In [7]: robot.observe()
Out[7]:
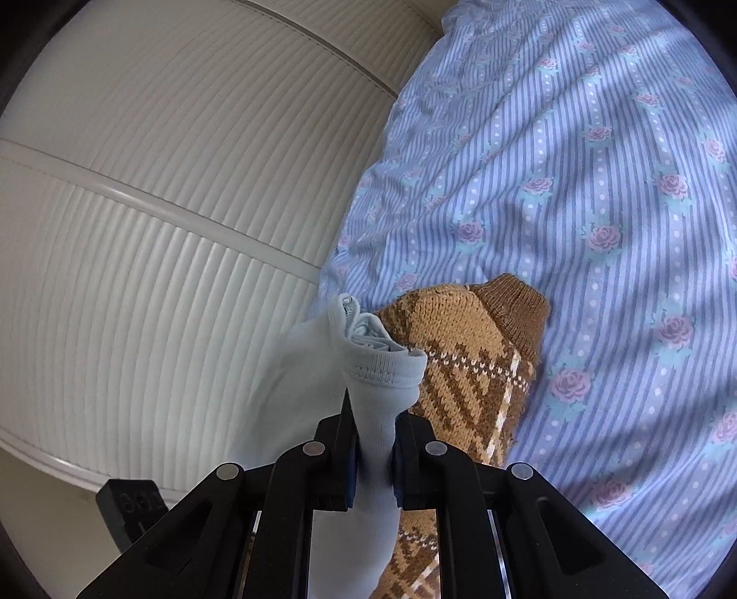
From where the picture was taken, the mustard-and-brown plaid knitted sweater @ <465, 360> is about 122 millimeters away.
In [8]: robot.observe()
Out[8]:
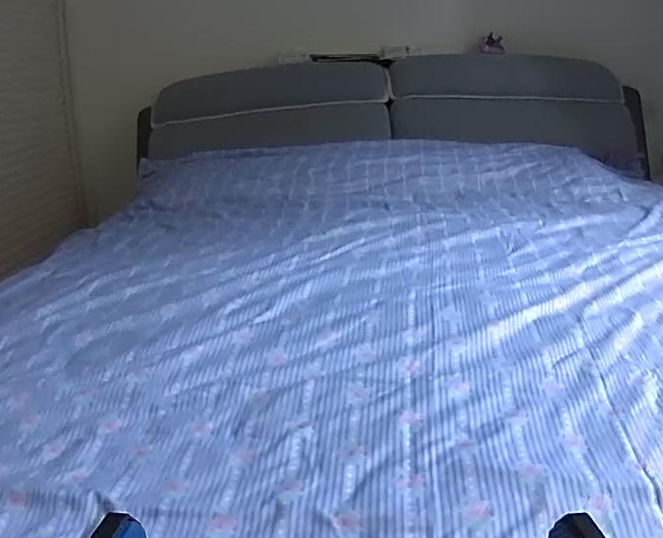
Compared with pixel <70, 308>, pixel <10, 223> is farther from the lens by 1074 millimeters.
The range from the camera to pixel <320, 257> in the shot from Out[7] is 910 millimeters.
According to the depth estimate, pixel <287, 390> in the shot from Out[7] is 175 millimeters from the camera.
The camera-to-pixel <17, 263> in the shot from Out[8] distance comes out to 2028 millimeters.
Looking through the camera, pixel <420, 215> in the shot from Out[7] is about 245 millimeters away.
